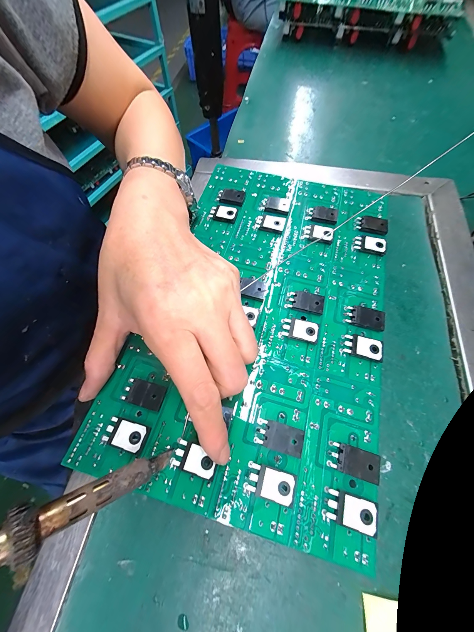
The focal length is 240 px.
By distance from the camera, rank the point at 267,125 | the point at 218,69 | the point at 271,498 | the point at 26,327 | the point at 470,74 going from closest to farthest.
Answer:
the point at 271,498, the point at 26,327, the point at 267,125, the point at 470,74, the point at 218,69

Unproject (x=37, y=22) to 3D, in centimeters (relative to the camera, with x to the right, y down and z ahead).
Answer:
(-12.8, -18.8, 15.5)

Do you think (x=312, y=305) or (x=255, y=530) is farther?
(x=312, y=305)

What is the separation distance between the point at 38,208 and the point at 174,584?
244 mm

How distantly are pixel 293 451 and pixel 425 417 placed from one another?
0.113 meters

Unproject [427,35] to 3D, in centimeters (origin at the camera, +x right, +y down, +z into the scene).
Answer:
(34.4, -50.8, 43.7)

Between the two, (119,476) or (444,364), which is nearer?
(119,476)

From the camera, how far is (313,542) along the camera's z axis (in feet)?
0.412

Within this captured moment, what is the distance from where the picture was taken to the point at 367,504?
0.129m

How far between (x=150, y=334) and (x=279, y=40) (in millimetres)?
669

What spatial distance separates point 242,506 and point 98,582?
0.098 metres

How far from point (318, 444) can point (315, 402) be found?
24 mm

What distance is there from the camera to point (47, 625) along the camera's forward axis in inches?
5.12

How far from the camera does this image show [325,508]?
131mm

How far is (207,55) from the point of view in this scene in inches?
23.33

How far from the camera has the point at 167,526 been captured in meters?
0.151

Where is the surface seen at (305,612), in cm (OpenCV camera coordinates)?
(3.8, 16.4, 13.4)

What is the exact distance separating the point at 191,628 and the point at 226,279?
19.3cm

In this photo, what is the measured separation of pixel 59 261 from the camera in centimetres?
18.0

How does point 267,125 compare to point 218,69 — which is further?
point 218,69

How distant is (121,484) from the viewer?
0.111 meters

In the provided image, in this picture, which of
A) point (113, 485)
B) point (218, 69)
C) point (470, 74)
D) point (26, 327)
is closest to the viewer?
point (113, 485)

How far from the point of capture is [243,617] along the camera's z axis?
0.133 metres
